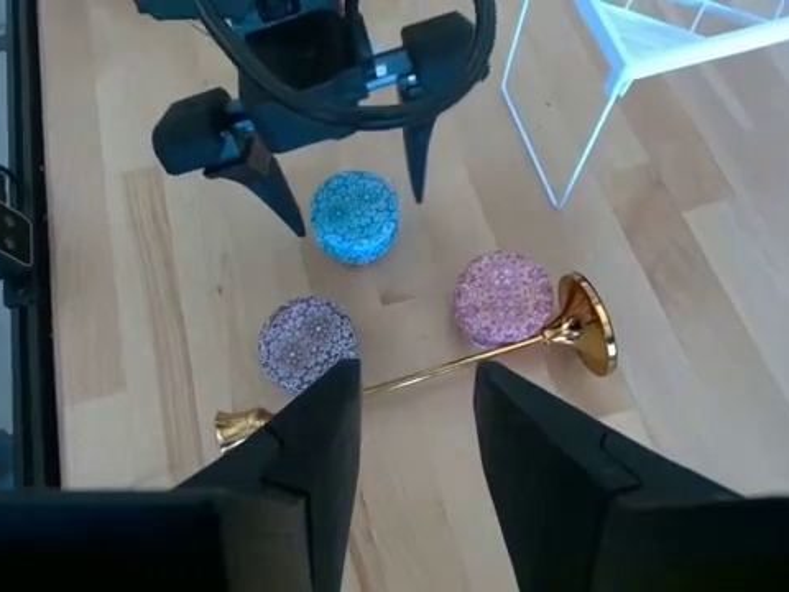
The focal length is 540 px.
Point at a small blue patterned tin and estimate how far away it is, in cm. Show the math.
Position in the image: (355, 199)
Edges: (355, 171), (355, 263)
Apparent size = 263 − 171 = 92 px
Physical size ≈ 6.5 cm
Depth = focal length × physical size ÷ apparent size = 540 × 6.5 ÷ 92 = 38.2 cm
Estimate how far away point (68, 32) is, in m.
0.500
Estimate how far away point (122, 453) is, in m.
0.353
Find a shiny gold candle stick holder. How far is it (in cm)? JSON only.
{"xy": [579, 329], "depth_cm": 32.2}
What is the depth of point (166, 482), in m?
0.345
